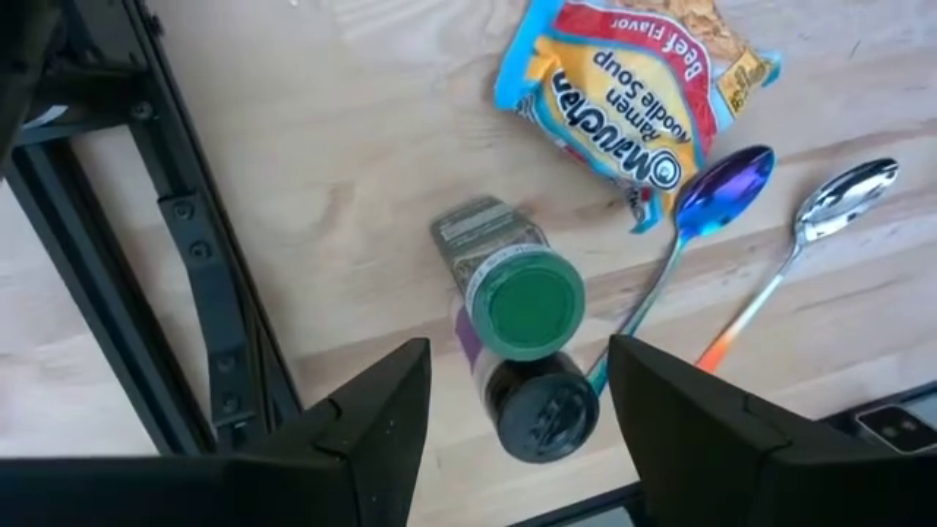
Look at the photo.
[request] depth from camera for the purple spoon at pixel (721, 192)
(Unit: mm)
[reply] 273 millimeters
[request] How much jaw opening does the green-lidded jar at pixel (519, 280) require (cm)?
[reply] 3.8 centimeters
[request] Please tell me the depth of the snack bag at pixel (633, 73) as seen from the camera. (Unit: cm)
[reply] 21.6 centimeters
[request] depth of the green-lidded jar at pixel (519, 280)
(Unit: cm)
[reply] 17.5 centimeters
